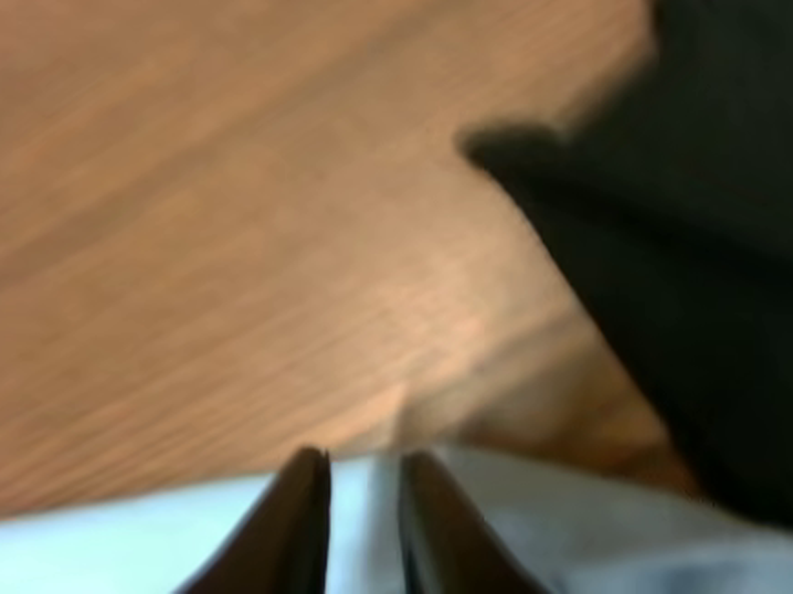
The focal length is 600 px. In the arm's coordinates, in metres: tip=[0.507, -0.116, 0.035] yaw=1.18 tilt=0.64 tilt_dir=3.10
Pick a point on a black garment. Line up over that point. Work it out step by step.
Black garment: pixel (739, 207)
Spot straight below the gripper: (406, 447)
Gap right in the picture ≈ 0.070 m
Gap up in the picture ≈ 0.049 m
Picture right, in the arm's axes = (cos(yaw), sin(yaw)) = (cos(1.18), sin(1.18)) = (0.381, 0.925)
Picture up, in the arm's axes = (-sin(yaw), cos(yaw)) = (-0.925, 0.381)
Move = gap right × picture right + gap up × picture up = 0.070 × (0.381, 0.925) + 0.049 × (-0.925, 0.381) = (-0.019, 0.083) m
Target = tip + move = (0.507, -0.116) + (-0.019, 0.083) = (0.488, -0.033) m
Distance to move = √((-0.019)² + 0.083²) = 0.085 m
Lined up already (within 0.02 m)? 0.085 ≥ 0.02, so no
